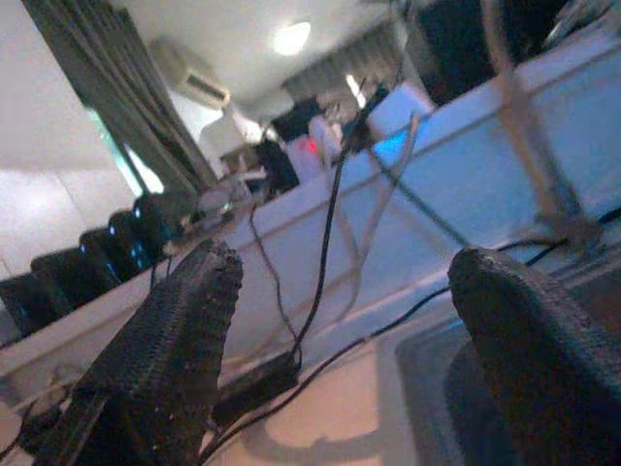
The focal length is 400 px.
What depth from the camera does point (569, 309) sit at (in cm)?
6.9

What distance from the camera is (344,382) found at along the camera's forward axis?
1.623 feet

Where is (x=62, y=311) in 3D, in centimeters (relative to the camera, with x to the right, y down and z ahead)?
(-41.9, 12.4, 64.8)

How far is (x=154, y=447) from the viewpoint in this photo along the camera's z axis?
0.062 m

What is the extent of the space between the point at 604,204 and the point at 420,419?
37.6cm

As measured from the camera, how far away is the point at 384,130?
0.483m

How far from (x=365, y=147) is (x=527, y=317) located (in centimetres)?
45.5

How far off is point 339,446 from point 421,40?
0.553 meters

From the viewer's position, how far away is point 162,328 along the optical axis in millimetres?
67

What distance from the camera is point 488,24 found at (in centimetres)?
39.1

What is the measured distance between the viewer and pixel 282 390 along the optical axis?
20.90 inches

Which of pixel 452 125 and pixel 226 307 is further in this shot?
pixel 452 125

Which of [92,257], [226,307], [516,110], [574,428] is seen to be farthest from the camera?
[92,257]

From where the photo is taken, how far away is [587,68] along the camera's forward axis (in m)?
0.473

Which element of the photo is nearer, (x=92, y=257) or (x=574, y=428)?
(x=574, y=428)

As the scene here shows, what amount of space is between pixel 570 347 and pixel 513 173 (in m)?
0.504

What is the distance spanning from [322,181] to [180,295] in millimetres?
450

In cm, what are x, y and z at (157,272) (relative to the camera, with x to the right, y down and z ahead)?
(-22.8, 5.2, 56.9)

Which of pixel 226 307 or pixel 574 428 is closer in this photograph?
pixel 574 428

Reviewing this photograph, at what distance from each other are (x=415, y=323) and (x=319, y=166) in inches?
9.89

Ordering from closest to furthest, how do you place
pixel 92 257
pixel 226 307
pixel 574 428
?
pixel 574 428
pixel 226 307
pixel 92 257

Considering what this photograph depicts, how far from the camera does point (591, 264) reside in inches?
17.88

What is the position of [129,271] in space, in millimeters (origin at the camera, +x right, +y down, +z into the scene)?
(-311, 59, 658)
